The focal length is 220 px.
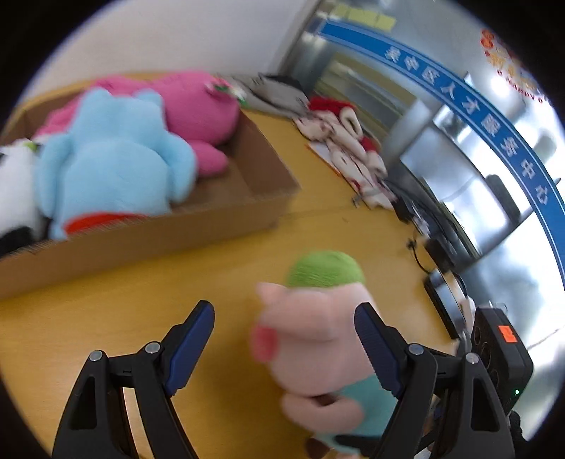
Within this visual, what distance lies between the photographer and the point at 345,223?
1.249 ft

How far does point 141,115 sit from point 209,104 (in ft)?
0.42

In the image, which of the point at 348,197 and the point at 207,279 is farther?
the point at 348,197

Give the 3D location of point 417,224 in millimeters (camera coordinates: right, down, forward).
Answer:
(365, -51, 512)

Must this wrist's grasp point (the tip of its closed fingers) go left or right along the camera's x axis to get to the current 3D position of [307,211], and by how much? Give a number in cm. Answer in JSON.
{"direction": "right", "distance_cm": 3.8}

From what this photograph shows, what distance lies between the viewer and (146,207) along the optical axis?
0.482 feet

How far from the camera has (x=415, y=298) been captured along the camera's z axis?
350 mm

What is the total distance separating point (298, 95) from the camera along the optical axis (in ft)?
2.06

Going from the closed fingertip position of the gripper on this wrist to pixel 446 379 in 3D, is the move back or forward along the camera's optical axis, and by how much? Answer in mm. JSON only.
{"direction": "back", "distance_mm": 78}

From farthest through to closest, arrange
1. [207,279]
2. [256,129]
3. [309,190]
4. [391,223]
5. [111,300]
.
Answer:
[391,223]
[309,190]
[256,129]
[207,279]
[111,300]

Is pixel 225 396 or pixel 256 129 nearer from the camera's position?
pixel 225 396

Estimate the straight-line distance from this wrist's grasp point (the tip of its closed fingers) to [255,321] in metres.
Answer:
0.10

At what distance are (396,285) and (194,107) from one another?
432 millimetres

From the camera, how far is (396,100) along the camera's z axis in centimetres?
50.8

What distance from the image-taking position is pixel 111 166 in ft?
0.39

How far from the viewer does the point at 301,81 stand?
2.531 feet

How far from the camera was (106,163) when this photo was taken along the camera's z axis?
0.378ft

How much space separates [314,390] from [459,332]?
1.343 ft

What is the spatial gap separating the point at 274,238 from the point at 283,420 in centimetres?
22.2

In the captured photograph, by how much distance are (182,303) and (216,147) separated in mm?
259

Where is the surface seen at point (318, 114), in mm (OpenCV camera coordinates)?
(95, -357, 522)

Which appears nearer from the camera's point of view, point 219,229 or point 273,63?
point 219,229

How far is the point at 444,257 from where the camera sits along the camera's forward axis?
1.426 feet

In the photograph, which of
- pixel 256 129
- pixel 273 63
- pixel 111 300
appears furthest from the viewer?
pixel 273 63

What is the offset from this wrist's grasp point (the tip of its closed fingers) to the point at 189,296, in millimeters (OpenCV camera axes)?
(-95, 18, 67)

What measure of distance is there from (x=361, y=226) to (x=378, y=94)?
0.51 meters

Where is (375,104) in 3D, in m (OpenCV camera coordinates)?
(0.306, -0.462, 0.568)
